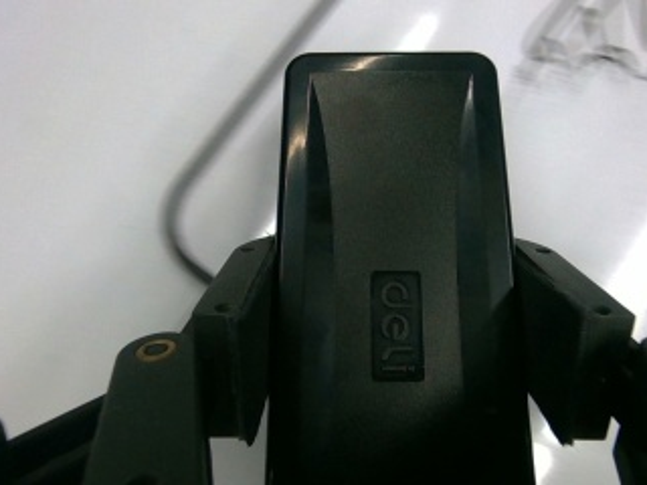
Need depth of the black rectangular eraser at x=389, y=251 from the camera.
The black rectangular eraser at x=389, y=251 sits about 7.9 cm away.
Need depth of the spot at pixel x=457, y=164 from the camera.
The spot at pixel x=457, y=164 sits about 8.3 cm away.
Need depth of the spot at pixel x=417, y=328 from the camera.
The spot at pixel x=417, y=328 sits about 7.4 cm away.
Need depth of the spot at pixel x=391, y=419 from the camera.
The spot at pixel x=391, y=419 sits about 7.0 cm away.
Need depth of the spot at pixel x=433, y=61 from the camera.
The spot at pixel x=433, y=61 sits about 9.1 cm away.
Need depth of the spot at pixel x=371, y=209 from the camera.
The spot at pixel x=371, y=209 sits about 8.1 cm away.
